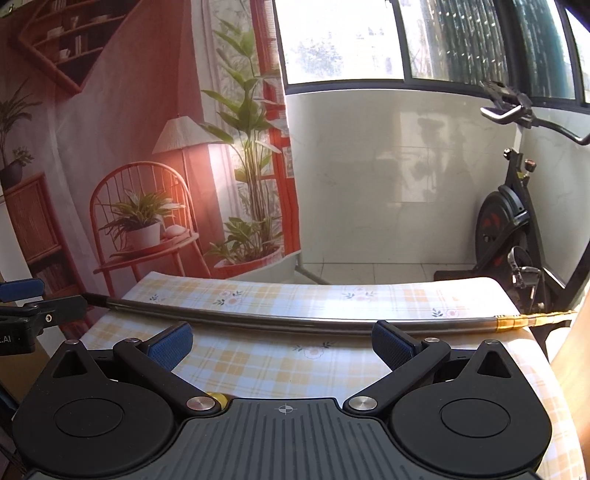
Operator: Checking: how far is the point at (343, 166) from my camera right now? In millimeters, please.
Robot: 1378 millimeters.
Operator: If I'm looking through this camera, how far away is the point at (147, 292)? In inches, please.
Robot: 26 inches.
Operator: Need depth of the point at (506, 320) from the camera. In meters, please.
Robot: 0.36 meters.
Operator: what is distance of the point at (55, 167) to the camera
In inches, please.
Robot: 28 inches.
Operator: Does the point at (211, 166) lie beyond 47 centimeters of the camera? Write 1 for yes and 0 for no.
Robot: 1
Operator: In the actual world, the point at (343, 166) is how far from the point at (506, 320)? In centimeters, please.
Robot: 118 centimeters.
